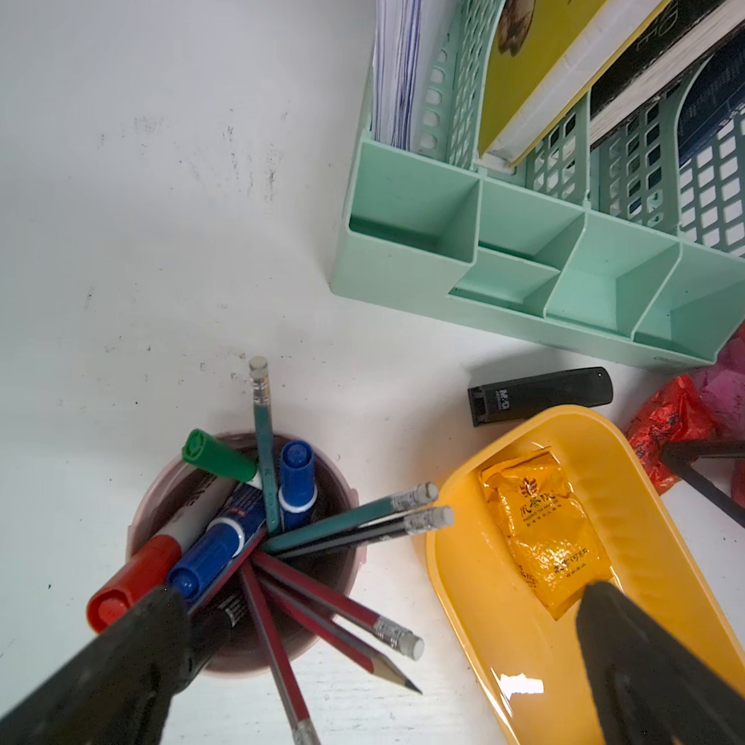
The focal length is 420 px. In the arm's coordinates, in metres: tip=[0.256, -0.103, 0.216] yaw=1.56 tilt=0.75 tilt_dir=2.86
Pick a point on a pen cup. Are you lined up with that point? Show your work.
Pen cup: pixel (241, 658)
Going straight down, the gripper lands at: (334, 544)
Gap right in the image: about -0.037 m
Gap up in the image: about -0.041 m
Image right, in the arm's axes = (cos(yaw), sin(yaw)) = (cos(1.56), sin(1.56)) = (0.011, 1.000)
Image up, in the arm's axes = (-sin(yaw), cos(yaw)) = (-1.000, 0.011)
Move = gap right * image right + gap up * image up = -0.037 * (0.011, 1.000) + (-0.041) * (-1.000, 0.011) = (0.041, -0.037) m
Target = tip + move = (0.256, -0.103) + (0.041, -0.037) = (0.297, -0.140) m
Distance to move = sqrt(0.041^2 + (-0.037)^2) = 0.055 m
Lined up (within 0.02 m)? 0.055 >= 0.02, so no
